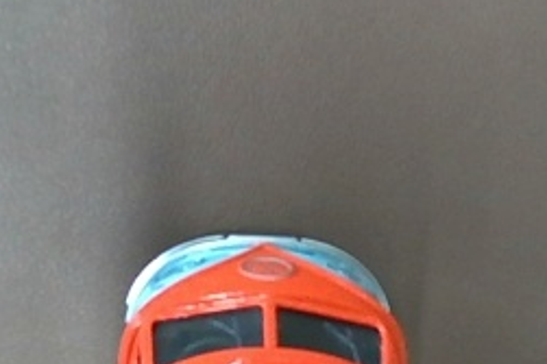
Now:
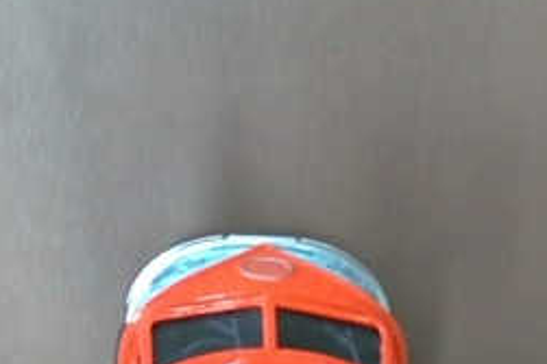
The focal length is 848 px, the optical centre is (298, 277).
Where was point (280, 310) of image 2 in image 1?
moved
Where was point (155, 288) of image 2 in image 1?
moved
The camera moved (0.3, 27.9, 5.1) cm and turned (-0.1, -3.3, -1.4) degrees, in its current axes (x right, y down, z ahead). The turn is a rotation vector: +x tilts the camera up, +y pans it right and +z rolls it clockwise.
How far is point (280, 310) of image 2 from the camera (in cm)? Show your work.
In image 1: it moved, so can't triangulate
Depth by eye ~ 13.2 cm
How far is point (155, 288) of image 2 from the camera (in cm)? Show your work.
In image 1: it moved, so can't triangulate
Depth by eye ~ 14.4 cm
